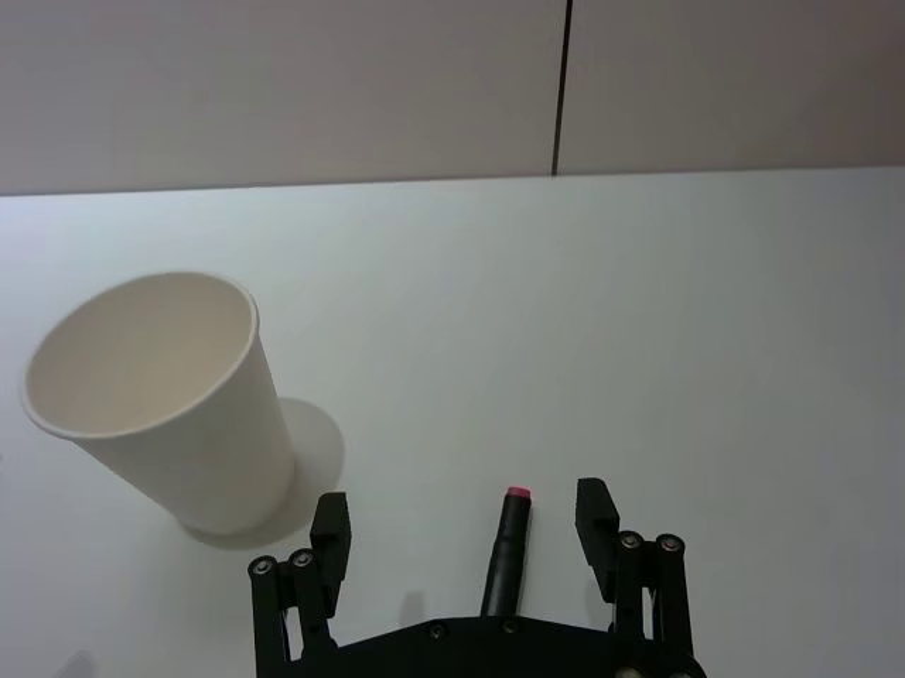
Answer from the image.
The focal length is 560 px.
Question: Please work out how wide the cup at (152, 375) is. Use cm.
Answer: About 8.8cm.

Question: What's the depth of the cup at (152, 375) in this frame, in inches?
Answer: 10.3in from the camera.

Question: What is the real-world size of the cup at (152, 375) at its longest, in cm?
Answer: Maybe 12.3cm.

